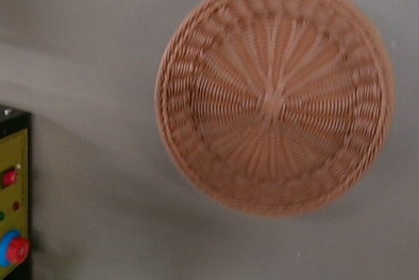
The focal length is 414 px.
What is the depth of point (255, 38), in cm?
52.5
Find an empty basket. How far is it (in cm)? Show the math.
Pixel: (275, 108)
Edges: (178, 28), (372, 163)
Apparent size = √((372 − 178)² + (163 − 28)²) = 236 px
Actual size ≈ 29.2 cm
Distance = focal length × actual size ÷ apparent size = 414 × 29.2 ÷ 236 = 51.2 cm
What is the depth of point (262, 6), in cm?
49.7
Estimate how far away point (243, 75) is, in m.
0.543
